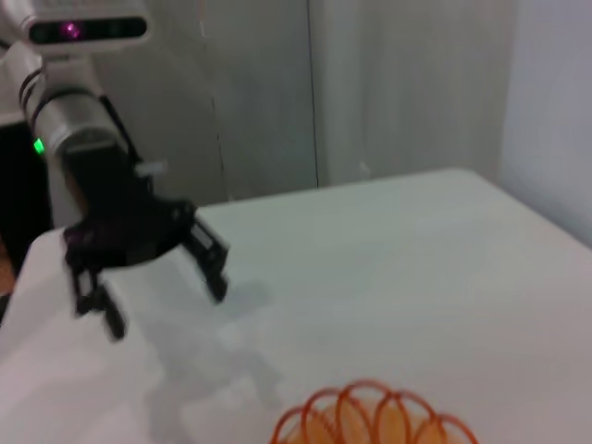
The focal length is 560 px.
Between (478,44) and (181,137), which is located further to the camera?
(181,137)

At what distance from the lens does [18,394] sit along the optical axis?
0.448m

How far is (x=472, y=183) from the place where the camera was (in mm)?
772

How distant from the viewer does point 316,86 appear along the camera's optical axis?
1862 millimetres

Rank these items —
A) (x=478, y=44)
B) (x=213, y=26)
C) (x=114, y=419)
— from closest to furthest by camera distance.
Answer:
(x=114, y=419)
(x=478, y=44)
(x=213, y=26)

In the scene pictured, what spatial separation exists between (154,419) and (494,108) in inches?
30.96

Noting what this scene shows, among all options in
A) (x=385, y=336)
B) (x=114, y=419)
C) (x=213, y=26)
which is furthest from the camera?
(x=213, y=26)

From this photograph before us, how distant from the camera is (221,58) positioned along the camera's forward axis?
5.911ft

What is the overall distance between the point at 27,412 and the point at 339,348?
25.0 cm

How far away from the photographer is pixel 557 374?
17.61 inches

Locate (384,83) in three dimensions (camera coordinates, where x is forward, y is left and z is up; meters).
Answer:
(1.364, -0.199, 0.340)

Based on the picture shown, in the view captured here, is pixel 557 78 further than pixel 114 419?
Yes

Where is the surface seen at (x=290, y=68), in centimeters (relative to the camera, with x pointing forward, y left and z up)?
(186.7, 3.8, 51.5)

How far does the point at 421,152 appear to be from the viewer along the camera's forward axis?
1.258 m

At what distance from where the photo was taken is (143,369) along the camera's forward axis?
18.46 inches

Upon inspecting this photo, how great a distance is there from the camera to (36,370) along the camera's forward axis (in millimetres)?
472

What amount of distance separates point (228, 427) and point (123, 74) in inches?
61.75

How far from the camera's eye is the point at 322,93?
5.988 ft

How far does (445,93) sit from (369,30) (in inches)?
14.40

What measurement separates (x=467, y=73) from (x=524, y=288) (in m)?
0.590

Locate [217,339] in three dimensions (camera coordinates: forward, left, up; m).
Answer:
(0.499, 0.075, -0.103)

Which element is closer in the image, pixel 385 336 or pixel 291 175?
pixel 385 336

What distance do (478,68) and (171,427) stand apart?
825 mm
